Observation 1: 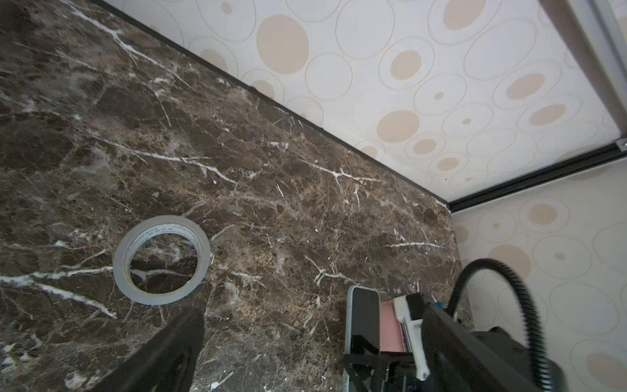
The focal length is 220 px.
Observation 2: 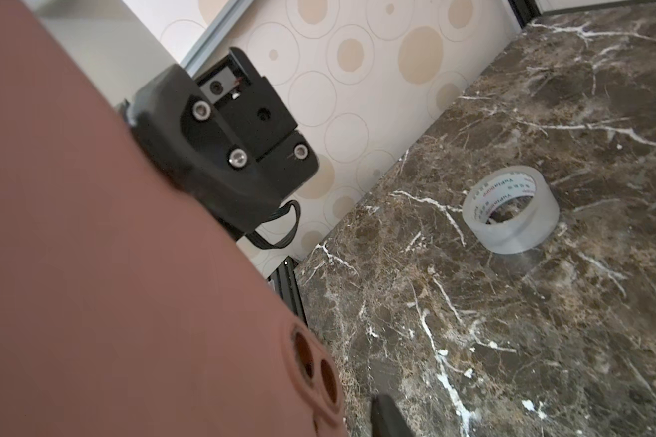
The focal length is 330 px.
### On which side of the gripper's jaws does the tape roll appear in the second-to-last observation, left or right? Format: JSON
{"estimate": "left"}

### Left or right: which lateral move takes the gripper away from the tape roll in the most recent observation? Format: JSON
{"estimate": "left"}

